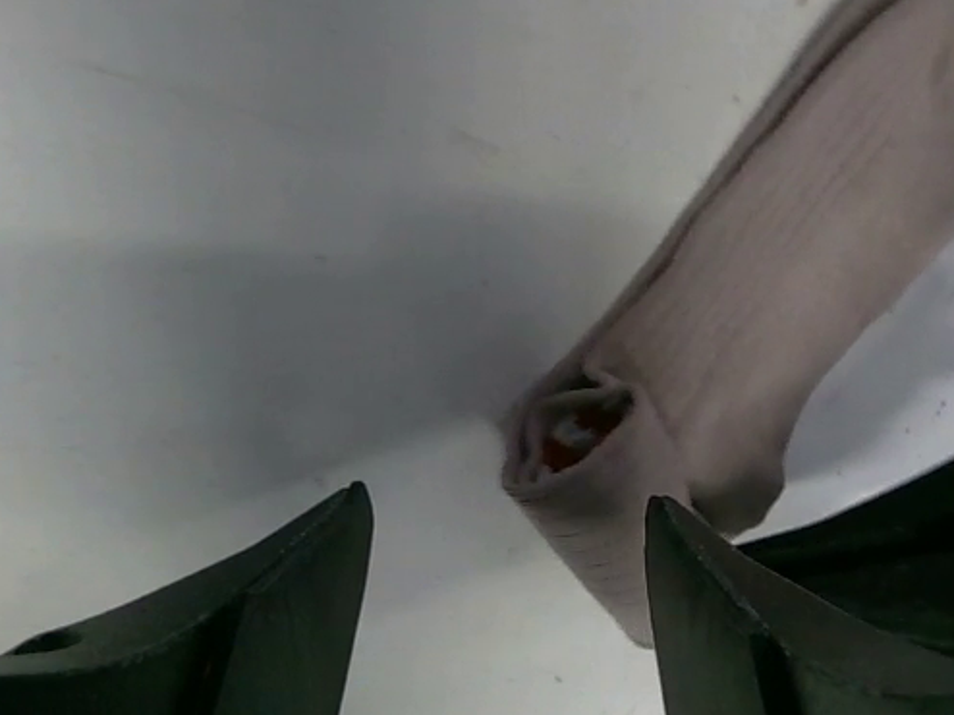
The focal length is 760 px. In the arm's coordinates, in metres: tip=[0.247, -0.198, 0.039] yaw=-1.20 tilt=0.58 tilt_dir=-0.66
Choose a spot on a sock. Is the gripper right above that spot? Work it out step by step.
Sock: pixel (953, 60)
Where the gripper would land: (443, 428)
Offset right in the picture ≈ 0.135 m
Offset up in the picture ≈ 0.069 m
Picture right, in the arm's axes = (cos(yaw), sin(yaw)) = (cos(-1.20), sin(-1.20)) = (0.362, -0.932)
Picture up, in the arm's axes = (-sin(yaw), cos(yaw)) = (0.932, 0.362)
Move = offset right · picture right + offset up · picture up = 0.135 · (0.362, -0.932) + 0.069 · (0.932, 0.362) = (0.113, -0.101) m
New position = tip + move = (0.247, -0.198) + (0.113, -0.101) = (0.360, -0.299) m
Length of the move = √(0.113² + (-0.101)²) = 0.152 m
Lined up (within 0.02 m)? 0.152 ≥ 0.02, so no
